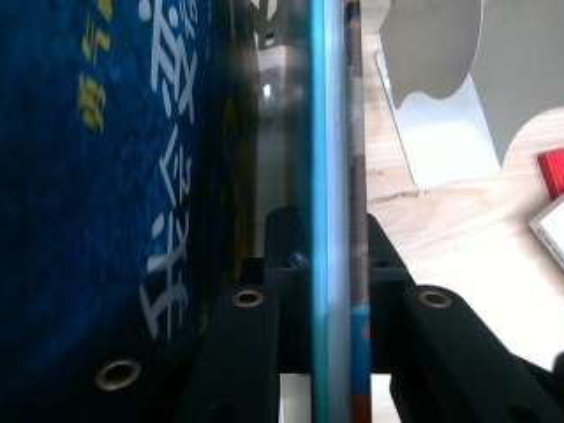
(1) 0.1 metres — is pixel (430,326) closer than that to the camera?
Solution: Yes.
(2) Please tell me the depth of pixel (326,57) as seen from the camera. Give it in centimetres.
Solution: 7.7 centimetres from the camera.
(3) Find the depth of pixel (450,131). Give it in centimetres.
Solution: Somewhere near 35.2 centimetres.
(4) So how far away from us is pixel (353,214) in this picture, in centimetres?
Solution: 7.2 centimetres, roughly.
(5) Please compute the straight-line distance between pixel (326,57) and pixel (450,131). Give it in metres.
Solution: Straight line: 0.315 metres.
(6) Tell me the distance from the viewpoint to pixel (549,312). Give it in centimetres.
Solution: Pixel (549,312) sits about 33.5 centimetres away.
